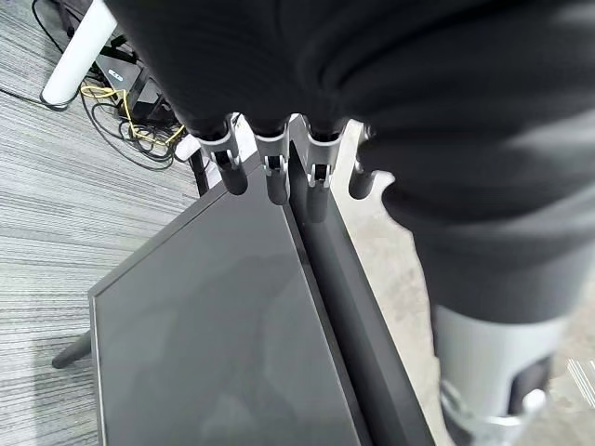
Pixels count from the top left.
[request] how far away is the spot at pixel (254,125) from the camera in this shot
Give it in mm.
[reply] I'd estimate 117 millimetres.
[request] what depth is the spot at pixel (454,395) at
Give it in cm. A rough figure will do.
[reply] I'd estimate 7 centimetres.
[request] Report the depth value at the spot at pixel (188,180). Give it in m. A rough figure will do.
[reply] Approximately 1.02 metres.
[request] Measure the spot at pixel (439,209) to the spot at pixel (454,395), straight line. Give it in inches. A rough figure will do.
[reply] roughly 2 inches
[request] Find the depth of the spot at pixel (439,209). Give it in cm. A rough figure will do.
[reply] The depth is 6 centimetres.
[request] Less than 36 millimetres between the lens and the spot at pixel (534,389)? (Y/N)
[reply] N
